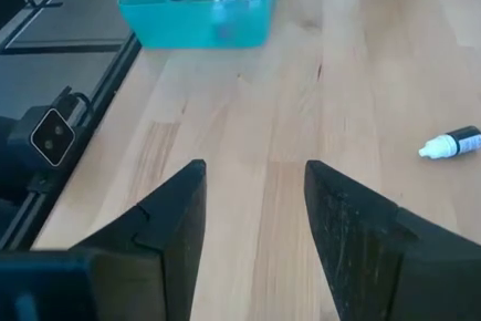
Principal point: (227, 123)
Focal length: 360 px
the fingertips are the origin. camera axes are x right, y down, z forward. where is the tiny whitish food coloring bottle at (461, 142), in centimeters?
=> 17.7, -0.1, 17.3
